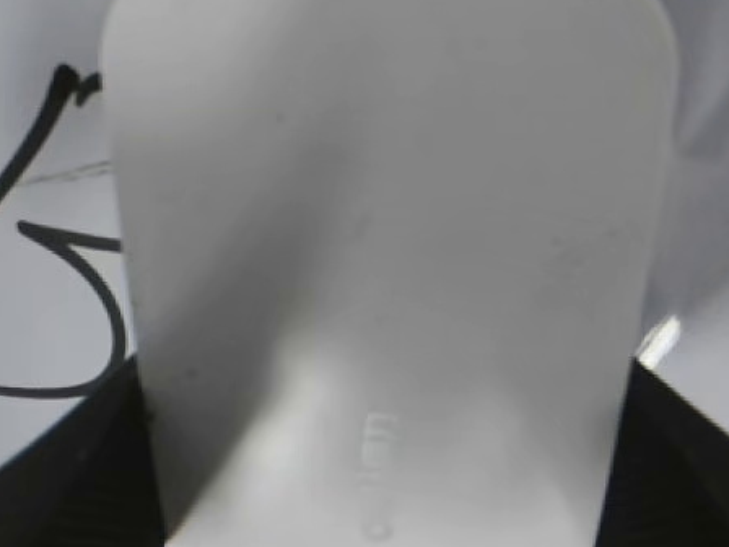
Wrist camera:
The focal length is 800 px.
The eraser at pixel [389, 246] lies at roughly 9.8 centimetres from the camera.
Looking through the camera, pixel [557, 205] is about 9.5 centimetres away.
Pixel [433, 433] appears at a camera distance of 10.9 centimetres.
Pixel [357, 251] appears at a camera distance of 9.8 centimetres.
